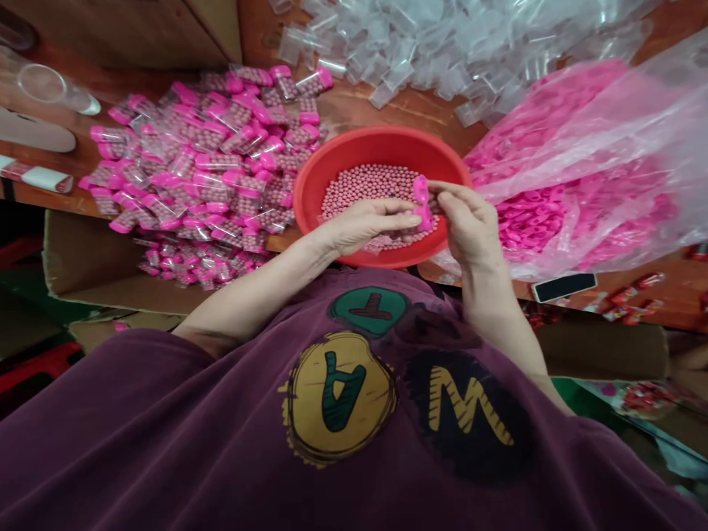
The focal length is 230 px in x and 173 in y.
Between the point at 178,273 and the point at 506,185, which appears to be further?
the point at 178,273

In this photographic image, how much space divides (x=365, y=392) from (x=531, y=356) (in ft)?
0.77

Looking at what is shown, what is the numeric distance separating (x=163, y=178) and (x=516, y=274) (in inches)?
31.05

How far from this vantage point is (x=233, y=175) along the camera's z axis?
395 millimetres

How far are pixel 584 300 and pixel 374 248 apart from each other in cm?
67.6

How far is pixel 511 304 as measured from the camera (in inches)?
10.94

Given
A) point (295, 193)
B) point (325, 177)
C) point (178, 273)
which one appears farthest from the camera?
point (178, 273)

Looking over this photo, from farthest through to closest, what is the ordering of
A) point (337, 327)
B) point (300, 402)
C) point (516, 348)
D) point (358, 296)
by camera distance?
1. point (516, 348)
2. point (358, 296)
3. point (337, 327)
4. point (300, 402)

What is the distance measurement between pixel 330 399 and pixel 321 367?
2.6 centimetres

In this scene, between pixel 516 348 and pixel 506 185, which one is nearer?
pixel 516 348

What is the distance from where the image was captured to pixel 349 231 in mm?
255

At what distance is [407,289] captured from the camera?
285 mm

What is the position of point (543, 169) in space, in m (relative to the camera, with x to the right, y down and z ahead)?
(0.320, -0.214, 0.388)

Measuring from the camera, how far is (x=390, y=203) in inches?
10.89

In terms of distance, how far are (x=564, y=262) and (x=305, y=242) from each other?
555 mm

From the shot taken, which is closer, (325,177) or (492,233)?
(492,233)

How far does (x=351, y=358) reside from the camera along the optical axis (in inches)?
6.82

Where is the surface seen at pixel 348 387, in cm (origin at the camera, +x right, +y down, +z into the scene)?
(-0.4, 11.1, 16.3)

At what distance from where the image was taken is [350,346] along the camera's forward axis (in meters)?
0.17

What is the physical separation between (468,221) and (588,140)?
33.4cm

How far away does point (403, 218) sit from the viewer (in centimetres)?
26.1

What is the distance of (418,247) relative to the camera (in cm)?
50.2

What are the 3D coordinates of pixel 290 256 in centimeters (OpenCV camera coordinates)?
(-7.3, -1.4, 26.8)
